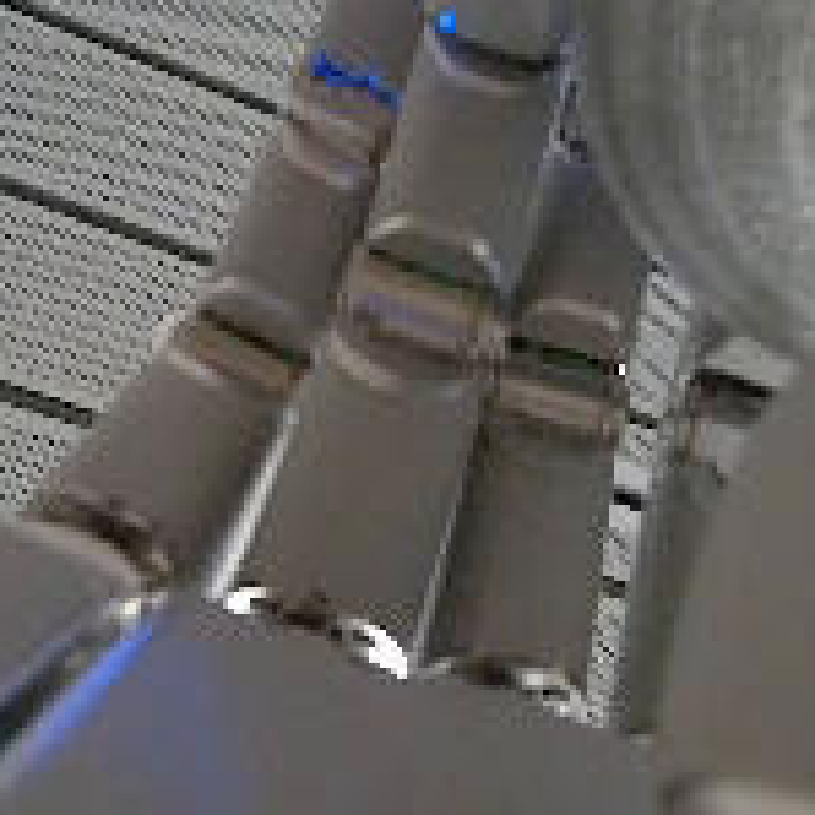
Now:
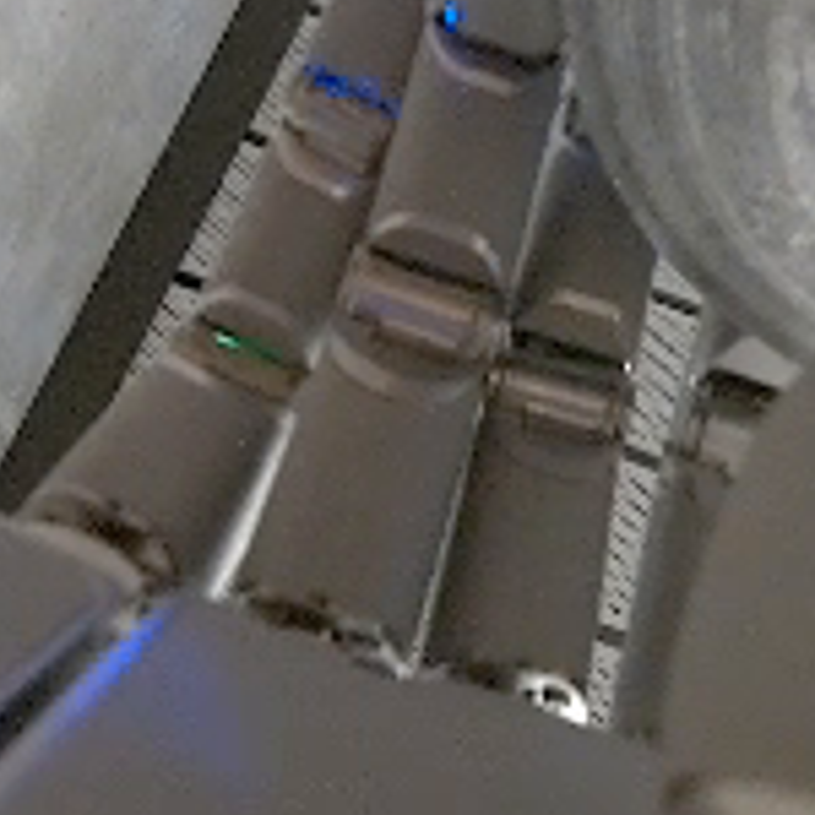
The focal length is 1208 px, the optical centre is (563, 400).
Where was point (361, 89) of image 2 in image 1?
moved
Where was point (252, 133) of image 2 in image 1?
out of view
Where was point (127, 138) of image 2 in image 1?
out of view
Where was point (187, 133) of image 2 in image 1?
out of view
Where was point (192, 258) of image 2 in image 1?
out of view
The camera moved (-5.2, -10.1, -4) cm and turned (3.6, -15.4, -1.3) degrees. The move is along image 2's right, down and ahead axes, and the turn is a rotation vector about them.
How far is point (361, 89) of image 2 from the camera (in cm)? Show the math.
Same point in image 1: it moved, so can't triangulate
Estimated depth ≈ 12.8 cm
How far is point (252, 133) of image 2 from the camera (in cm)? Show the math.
Same point in image 1: out of view, so can't triangulate
Estimated depth ≈ 148.0 cm
